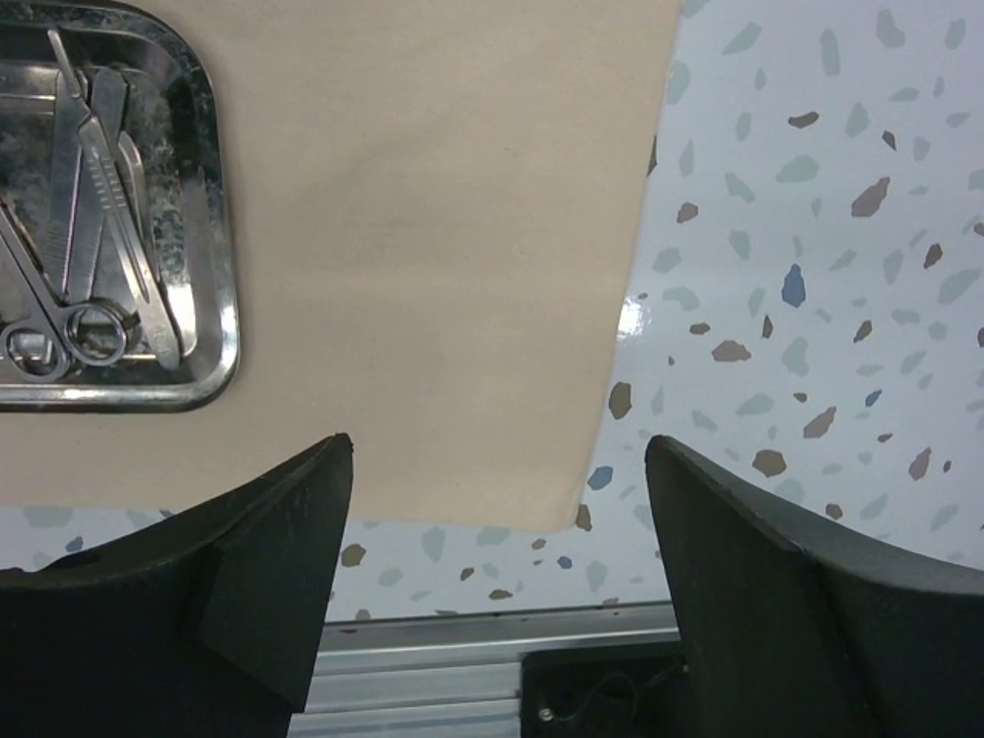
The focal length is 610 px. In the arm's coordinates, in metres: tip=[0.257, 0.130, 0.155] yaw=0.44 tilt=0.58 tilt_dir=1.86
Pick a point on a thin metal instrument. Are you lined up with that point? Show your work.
Thin metal instrument: at (97, 152)
Where the gripper would land: (471, 325)
Error right in the picture ≈ -0.149 m
Error up in the picture ≈ 0.077 m
Picture right, in the arm's axes = (cos(yaw), sin(yaw)) = (cos(0.44), sin(0.44)) = (0.905, 0.426)
Picture up, in the arm's axes = (-sin(yaw), cos(yaw)) = (-0.426, 0.905)
Move = error right × picture right + error up × picture up = -0.149 × (0.905, 0.426) + 0.077 × (-0.426, 0.905) = (-0.168, 0.006) m
New position = tip + move = (0.257, 0.130) + (-0.168, 0.006) = (0.089, 0.136) m
Length of the move = √((-0.168)² + 0.006²) = 0.168 m
Lined up (within 0.02 m)? 0.168 ≥ 0.02, so no
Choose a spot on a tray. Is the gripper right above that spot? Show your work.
Tray: at (169, 119)
Where the gripper would land: (471, 325)
Error right in the picture ≈ -0.120 m
Error up in the picture ≈ 0.090 m
Picture right, in the arm's axes = (cos(yaw), sin(yaw)) = (cos(0.44), sin(0.44)) = (0.905, 0.426)
Picture up, in the arm's axes = (-sin(yaw), cos(yaw)) = (-0.426, 0.905)
Move = error right × picture right + error up × picture up = -0.120 × (0.905, 0.426) + 0.090 × (-0.426, 0.905) = (-0.147, 0.030) m
New position = tip + move = (0.257, 0.130) + (-0.147, 0.030) = (0.110, 0.160) m
Length of the move = √((-0.147)² + 0.030²) = 0.150 m
Lined up (within 0.02 m)? 0.150 ≥ 0.02, so no
